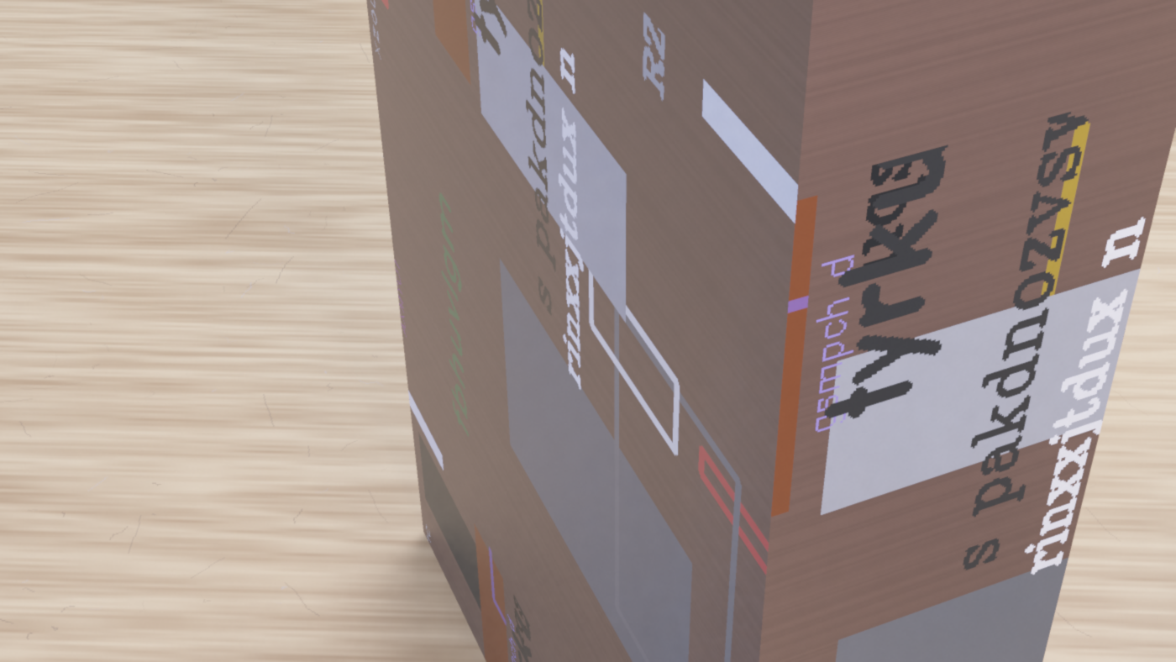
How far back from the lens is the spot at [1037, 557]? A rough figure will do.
Maybe 11 inches.
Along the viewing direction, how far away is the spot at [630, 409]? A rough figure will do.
Maybe 11 inches.
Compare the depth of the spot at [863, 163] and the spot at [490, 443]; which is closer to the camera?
the spot at [863, 163]
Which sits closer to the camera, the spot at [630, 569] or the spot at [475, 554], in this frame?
The spot at [630, 569] is nearer.
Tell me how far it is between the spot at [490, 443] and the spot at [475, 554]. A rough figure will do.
Estimated: 2 inches.
